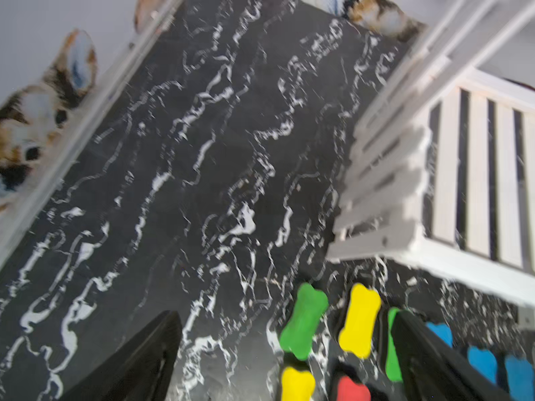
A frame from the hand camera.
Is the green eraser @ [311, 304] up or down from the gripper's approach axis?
down

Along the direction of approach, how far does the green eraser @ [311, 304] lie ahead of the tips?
4.7 inches

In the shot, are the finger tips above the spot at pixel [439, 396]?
yes

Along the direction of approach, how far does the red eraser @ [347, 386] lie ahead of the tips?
2.7 inches

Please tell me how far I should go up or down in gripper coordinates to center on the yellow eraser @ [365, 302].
down by 5.8 inches

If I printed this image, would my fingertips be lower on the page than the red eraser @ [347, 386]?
no

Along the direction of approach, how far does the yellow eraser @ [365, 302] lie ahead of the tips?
5.0 inches

